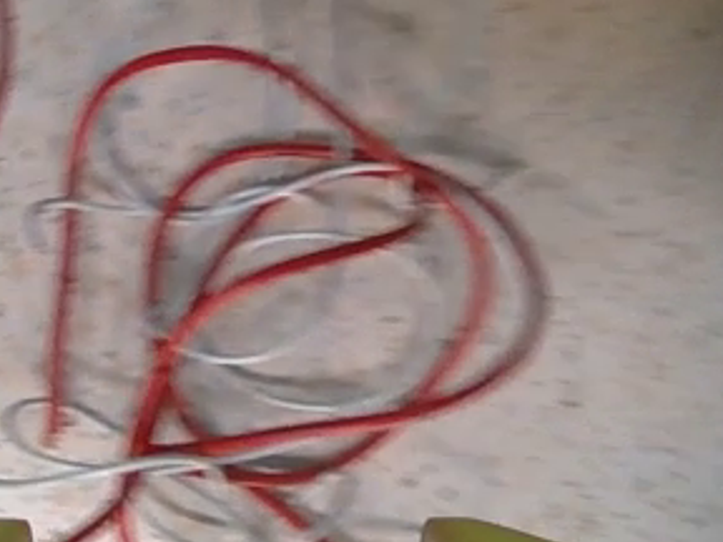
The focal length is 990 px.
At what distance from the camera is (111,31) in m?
0.230

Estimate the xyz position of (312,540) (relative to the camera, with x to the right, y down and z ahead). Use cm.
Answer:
(-1.3, 6.5, 24.2)

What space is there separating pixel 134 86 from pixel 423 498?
4.79 inches

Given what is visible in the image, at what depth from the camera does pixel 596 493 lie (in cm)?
25.0

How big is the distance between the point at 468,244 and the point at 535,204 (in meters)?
0.019

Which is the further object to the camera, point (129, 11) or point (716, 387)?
point (716, 387)

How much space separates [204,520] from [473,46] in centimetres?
13.2

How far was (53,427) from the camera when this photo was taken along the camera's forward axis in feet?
0.768

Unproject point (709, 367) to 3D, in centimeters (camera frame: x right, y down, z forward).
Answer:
(8.1, 2.2, 25.0)

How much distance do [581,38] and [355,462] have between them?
0.378 feet

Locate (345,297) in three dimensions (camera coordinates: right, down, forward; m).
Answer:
(-0.005, 0.006, 0.240)

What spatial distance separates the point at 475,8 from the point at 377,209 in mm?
54

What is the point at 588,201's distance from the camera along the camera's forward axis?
244 mm

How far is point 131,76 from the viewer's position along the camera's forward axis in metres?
0.231

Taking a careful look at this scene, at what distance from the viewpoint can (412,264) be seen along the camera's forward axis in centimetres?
24.1

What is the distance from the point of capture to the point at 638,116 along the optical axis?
0.801 ft

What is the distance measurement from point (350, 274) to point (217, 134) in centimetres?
4.7

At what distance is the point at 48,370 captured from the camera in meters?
0.234

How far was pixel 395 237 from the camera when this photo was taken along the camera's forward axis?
0.786 ft
